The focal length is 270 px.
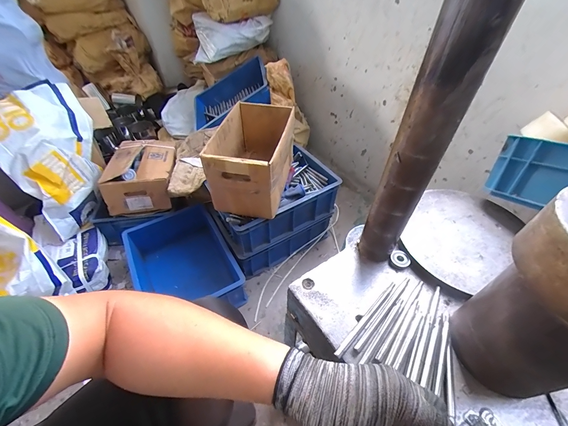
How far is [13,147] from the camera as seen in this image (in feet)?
2.67

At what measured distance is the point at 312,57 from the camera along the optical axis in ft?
4.01

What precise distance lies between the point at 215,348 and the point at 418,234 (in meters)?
0.43

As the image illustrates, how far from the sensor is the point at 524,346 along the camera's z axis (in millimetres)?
297

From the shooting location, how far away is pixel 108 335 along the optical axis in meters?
0.30

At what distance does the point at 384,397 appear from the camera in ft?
0.75

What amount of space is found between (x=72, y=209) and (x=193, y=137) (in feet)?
1.68

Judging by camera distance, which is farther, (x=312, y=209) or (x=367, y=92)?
(x=367, y=92)

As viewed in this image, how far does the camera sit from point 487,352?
0.35 meters

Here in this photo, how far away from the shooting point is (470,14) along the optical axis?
239 millimetres

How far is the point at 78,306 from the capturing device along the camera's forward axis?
0.982 feet

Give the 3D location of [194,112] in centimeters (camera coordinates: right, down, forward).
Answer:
(-44.8, -49.8, 133.5)

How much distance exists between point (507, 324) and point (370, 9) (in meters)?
1.02

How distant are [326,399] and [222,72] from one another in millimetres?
1404

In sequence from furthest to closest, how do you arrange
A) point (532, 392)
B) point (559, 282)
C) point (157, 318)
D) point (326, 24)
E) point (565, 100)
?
1. point (326, 24)
2. point (565, 100)
3. point (532, 392)
4. point (157, 318)
5. point (559, 282)

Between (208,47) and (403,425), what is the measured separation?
1484 mm

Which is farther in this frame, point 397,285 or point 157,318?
point 397,285

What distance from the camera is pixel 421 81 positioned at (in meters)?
0.30

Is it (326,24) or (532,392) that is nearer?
(532,392)

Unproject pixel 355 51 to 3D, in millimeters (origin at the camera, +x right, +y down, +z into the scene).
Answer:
(277, -625, 1040)

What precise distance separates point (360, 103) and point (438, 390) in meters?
1.04

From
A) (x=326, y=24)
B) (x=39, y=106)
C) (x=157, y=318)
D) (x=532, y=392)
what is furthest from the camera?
(x=326, y=24)

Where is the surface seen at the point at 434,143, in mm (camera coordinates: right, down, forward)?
(182, -84, 325)
